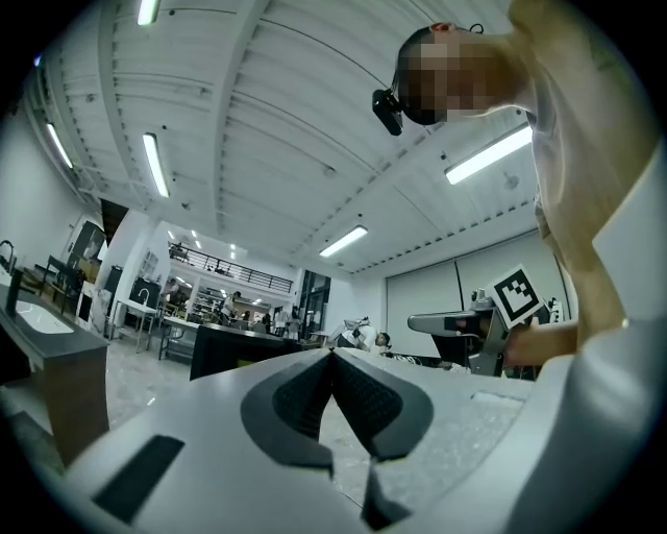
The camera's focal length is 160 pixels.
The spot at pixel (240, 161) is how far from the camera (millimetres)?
Looks like 1674mm.
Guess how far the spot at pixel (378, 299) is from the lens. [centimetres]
The spot at pixel (378, 299) sits about 387.1cm away.
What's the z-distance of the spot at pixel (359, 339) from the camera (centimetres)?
The spot at pixel (359, 339) sits about 238.0cm away.
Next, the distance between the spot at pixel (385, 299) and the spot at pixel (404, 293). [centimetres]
Roughly 54.6cm.
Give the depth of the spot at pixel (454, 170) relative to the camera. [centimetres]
I'd say 114.2cm.
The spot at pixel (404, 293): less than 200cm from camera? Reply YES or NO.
NO
